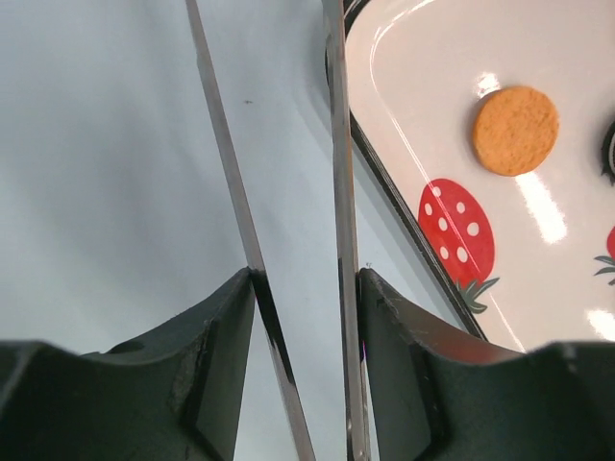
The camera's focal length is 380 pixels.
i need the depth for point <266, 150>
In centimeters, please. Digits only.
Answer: 19.8
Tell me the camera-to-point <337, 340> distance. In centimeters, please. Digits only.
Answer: 23.0
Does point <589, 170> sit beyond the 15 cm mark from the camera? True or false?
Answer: true
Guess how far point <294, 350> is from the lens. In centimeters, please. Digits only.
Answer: 23.2
